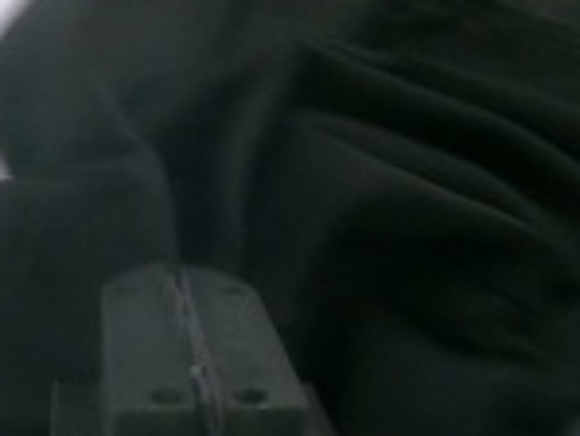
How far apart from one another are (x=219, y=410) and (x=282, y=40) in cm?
19.3

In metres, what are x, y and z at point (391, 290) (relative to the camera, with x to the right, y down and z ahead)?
(0.020, 0.016, 0.189)

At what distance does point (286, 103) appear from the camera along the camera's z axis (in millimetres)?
233

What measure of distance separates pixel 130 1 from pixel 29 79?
0.152ft

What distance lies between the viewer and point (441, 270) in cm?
19.2

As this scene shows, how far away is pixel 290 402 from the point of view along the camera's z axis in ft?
0.26

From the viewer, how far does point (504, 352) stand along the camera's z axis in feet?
0.60

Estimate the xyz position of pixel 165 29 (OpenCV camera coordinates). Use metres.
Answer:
(-0.039, -0.058, 0.264)

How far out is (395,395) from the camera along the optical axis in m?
0.17

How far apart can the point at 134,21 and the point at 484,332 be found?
0.15 meters

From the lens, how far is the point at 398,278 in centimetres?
19.0

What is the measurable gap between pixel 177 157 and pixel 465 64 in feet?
0.32

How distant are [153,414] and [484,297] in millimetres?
125

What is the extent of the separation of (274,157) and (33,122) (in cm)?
7.1

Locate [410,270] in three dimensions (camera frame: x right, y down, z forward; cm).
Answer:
(2.5, 1.2, 19.1)

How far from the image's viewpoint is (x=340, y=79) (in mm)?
239

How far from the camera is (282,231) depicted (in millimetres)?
198

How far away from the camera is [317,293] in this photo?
186mm
